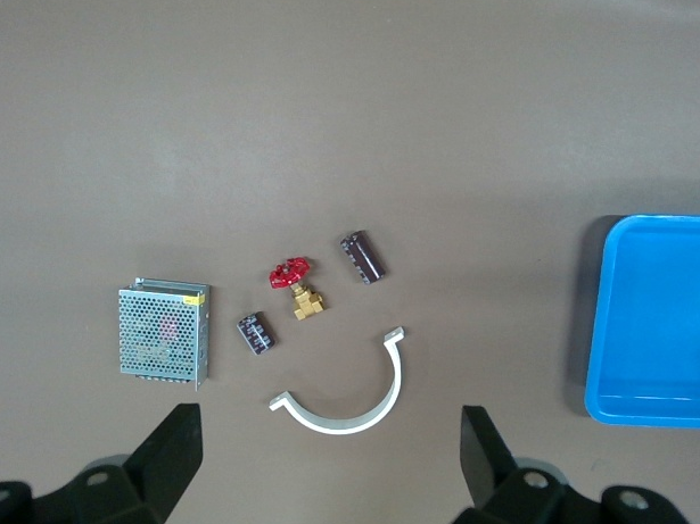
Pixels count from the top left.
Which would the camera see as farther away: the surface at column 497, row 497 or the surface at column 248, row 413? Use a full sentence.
Of the surface at column 497, row 497 and the surface at column 248, row 413, the more remote from the camera is the surface at column 248, row 413.
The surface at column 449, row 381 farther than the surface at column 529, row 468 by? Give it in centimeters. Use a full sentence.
The depth of the surface at column 449, row 381 minus the depth of the surface at column 529, row 468 comes out to 46.7 cm.
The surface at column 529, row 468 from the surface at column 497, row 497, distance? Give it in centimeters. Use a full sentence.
The distance of the surface at column 529, row 468 from the surface at column 497, row 497 is about 1.5 cm.
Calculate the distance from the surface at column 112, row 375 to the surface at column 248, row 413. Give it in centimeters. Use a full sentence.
The distance from the surface at column 112, row 375 to the surface at column 248, row 413 is 19.2 cm.
